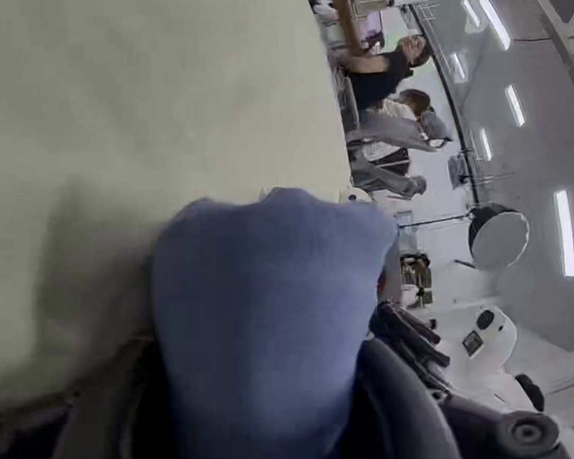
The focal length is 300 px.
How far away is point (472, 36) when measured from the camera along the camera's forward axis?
4.936m

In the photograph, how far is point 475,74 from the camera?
5.118 meters

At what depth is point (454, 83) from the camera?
17.972ft

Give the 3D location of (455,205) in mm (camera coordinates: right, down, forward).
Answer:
(3480, -387, 5608)

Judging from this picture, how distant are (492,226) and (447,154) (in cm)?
346.3

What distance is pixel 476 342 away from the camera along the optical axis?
578.3 centimetres

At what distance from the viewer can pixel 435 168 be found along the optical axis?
18.187 feet

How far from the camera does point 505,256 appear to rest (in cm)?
274.0

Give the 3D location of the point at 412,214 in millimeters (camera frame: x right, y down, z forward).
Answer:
(2490, -248, 5668)

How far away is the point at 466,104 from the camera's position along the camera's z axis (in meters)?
5.419

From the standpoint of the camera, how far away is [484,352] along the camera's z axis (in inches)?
226.42

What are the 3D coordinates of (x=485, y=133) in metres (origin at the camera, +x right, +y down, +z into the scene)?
(4.252, -1.846, 5.271)

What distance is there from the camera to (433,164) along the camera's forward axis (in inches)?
217.92
